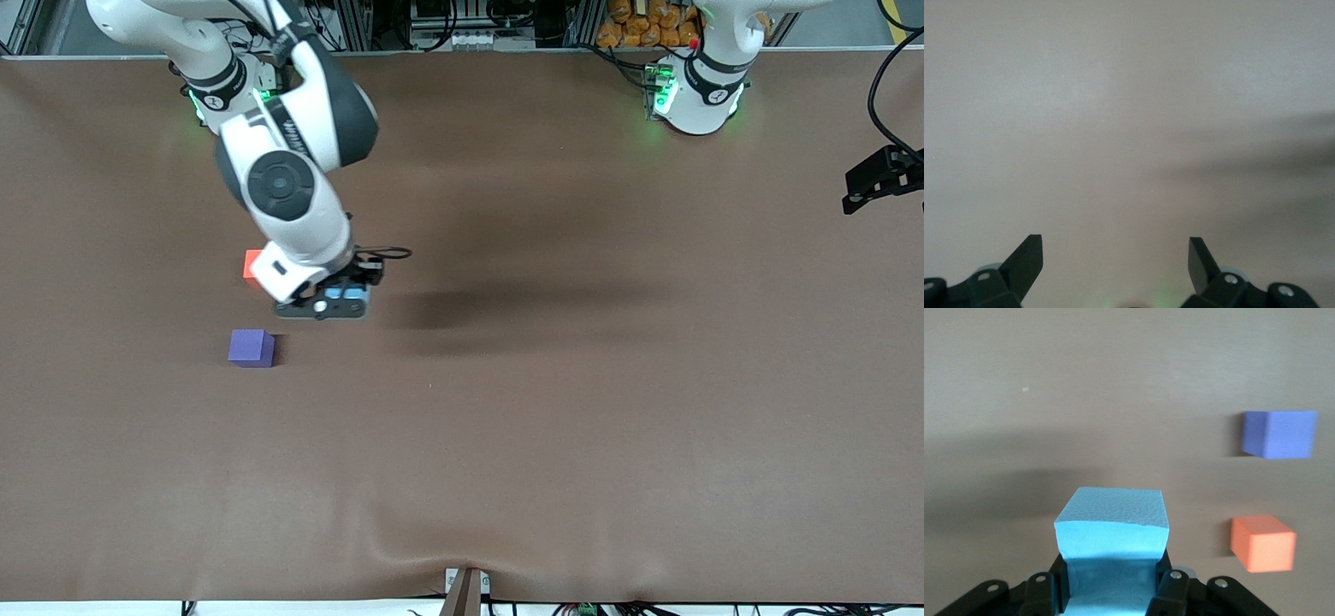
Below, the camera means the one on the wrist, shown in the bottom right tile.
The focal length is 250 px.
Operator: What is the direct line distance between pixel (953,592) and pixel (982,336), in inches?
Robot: 15.9 in
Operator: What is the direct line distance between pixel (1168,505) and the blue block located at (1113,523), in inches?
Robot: 11.0 in
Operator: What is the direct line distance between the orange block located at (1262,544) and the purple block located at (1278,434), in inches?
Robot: 6.1 in
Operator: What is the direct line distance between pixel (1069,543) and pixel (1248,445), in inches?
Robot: 12.2 in
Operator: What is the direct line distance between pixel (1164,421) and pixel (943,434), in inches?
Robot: 12.3 in
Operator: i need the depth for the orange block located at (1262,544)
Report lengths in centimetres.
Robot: 34.6 cm
